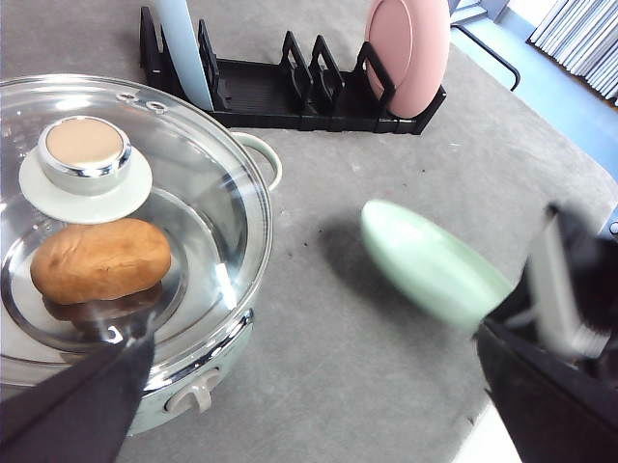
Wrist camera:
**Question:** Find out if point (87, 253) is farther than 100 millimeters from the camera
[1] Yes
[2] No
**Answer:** 1

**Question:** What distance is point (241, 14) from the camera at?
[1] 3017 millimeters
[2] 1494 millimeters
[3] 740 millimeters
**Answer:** 3

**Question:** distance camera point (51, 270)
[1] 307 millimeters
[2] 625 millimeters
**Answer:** 1

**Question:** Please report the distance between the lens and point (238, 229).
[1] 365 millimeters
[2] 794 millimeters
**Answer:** 1

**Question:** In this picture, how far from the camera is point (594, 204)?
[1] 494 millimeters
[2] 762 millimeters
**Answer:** 2

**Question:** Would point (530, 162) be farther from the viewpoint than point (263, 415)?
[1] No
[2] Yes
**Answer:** 2

